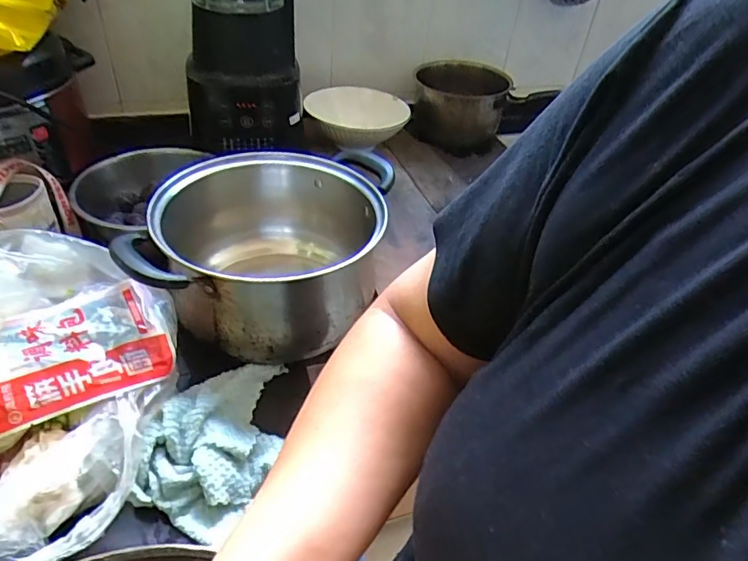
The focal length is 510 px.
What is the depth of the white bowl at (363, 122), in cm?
93.8
